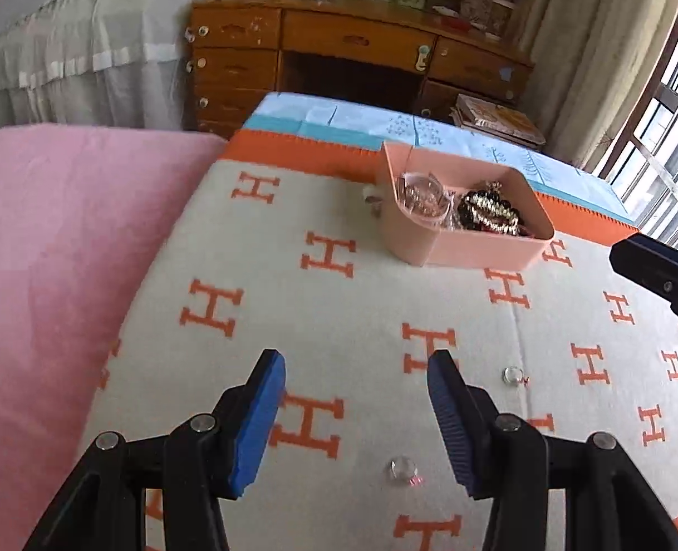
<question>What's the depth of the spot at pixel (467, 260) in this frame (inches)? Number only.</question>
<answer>12.0</answer>
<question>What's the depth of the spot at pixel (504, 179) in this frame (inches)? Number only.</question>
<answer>14.7</answer>
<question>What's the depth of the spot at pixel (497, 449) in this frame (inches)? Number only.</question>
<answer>2.6</answer>
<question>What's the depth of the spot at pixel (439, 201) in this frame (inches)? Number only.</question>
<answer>13.1</answer>
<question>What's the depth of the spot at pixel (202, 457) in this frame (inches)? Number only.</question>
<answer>2.5</answer>
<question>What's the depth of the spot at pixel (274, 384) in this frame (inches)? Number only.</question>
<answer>4.1</answer>
